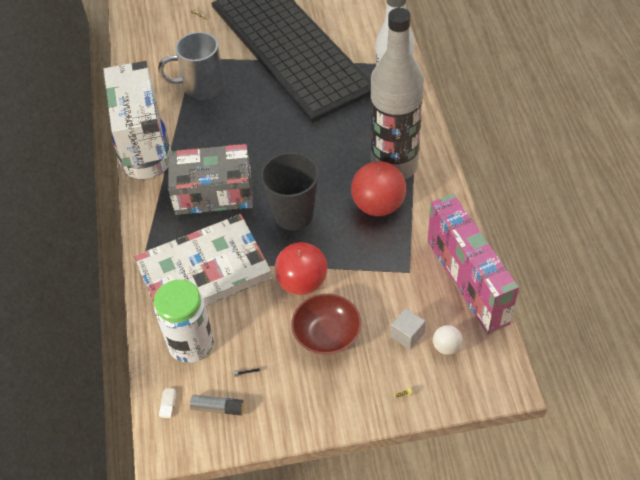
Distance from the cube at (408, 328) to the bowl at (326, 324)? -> 12cm
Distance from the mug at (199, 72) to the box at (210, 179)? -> 24cm
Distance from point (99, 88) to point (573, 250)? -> 143cm
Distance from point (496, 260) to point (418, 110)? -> 26cm
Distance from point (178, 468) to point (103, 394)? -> 98cm
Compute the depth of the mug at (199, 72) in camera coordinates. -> 152cm
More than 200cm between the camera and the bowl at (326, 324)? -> nope
